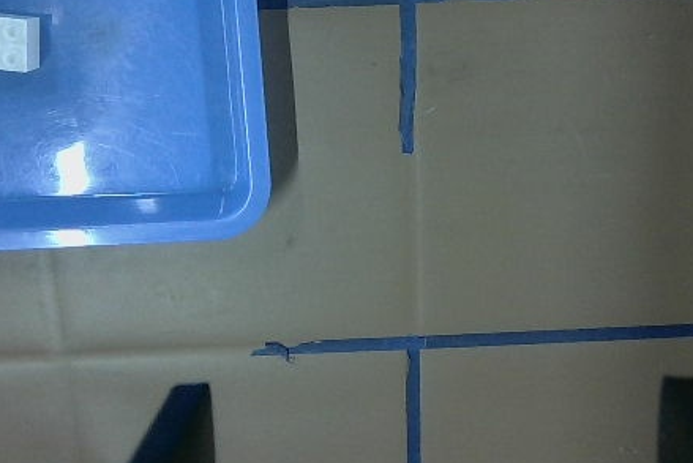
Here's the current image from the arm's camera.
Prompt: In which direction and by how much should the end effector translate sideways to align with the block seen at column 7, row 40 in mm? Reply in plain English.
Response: 234 millimeters left, approximately.

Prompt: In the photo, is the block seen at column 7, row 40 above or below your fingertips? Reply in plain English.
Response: In the photo, the block seen at column 7, row 40 is above the fingertips.

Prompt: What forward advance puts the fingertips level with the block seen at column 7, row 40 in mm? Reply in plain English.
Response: It's 289 millimeters.

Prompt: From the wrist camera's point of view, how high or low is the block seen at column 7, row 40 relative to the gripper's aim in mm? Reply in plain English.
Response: Should be 81 millimeters up.

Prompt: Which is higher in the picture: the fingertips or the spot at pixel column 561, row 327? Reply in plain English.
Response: In the picture, the spot at pixel column 561, row 327 appears higher than the fingertips.

